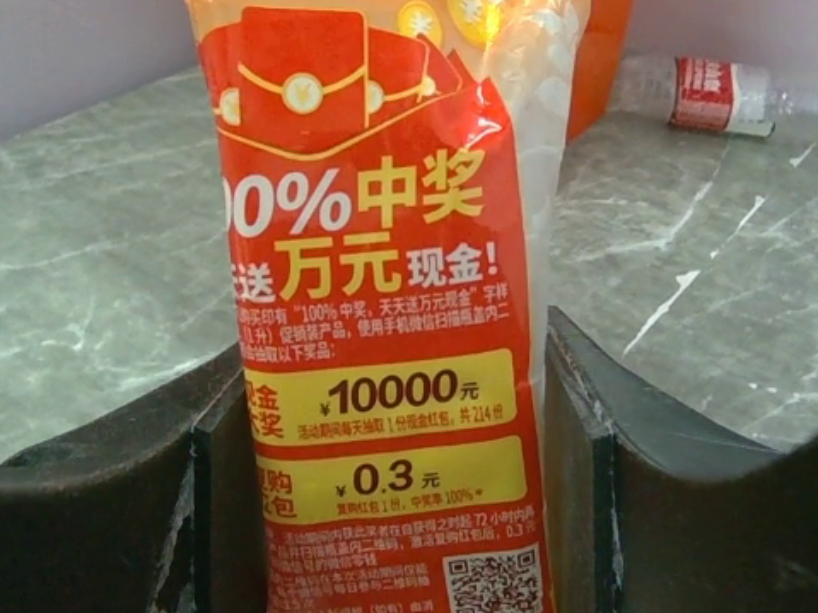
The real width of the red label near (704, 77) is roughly 4.6 cm.
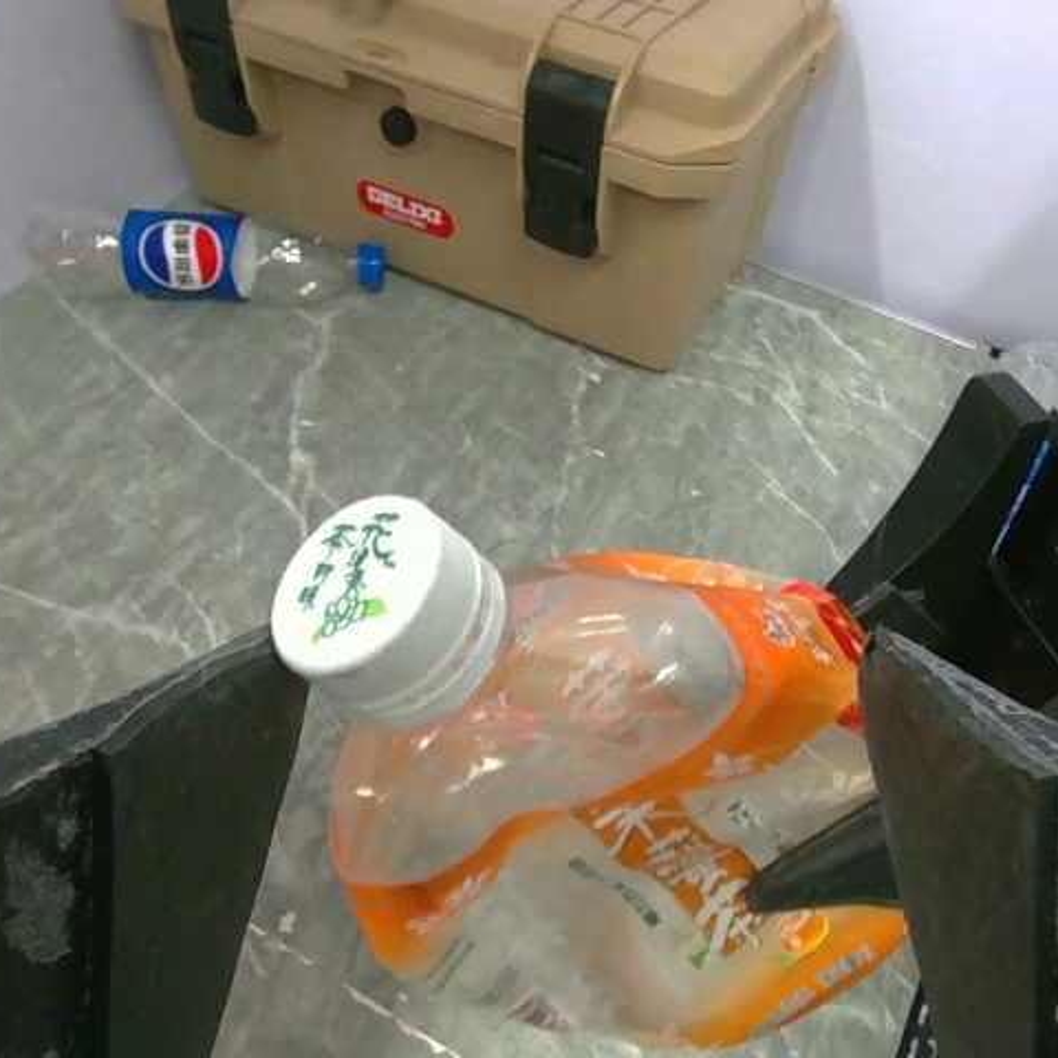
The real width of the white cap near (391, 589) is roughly 3.2 cm.
